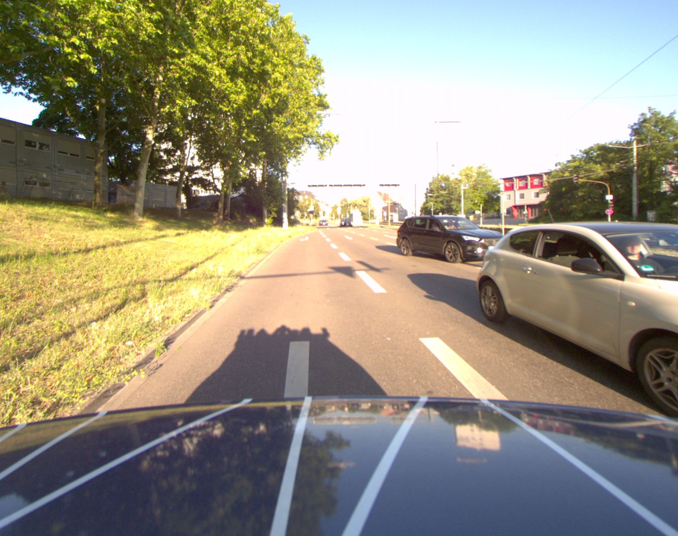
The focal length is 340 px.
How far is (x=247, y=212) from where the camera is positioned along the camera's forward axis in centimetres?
5727

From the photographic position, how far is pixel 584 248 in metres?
3.81

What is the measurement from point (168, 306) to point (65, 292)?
2.02 m

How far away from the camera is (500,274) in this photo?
4.95 metres

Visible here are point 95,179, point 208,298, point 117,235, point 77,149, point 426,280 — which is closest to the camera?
point 208,298

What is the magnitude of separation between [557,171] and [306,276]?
5850cm

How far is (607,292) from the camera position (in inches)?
129

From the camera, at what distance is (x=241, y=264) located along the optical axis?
41.1 feet

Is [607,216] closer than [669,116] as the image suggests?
No

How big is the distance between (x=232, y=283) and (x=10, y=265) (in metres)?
4.63

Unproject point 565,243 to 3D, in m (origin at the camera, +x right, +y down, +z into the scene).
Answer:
(2.49, -0.30, 4.07)

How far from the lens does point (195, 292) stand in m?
7.79

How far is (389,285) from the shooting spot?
8.88 metres

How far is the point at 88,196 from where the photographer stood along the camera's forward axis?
27648 mm

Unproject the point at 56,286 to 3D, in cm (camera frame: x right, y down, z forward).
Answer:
(-568, 37, 640)

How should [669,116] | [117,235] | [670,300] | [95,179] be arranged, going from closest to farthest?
[670,300], [117,235], [95,179], [669,116]

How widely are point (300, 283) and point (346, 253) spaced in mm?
7677

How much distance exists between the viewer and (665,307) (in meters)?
2.92

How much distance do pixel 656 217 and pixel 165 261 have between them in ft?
176

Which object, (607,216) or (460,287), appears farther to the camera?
(607,216)

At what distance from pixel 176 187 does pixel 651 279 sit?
42717 millimetres

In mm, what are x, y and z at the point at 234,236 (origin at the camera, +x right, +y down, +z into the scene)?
(-8062, -2392, 25046)
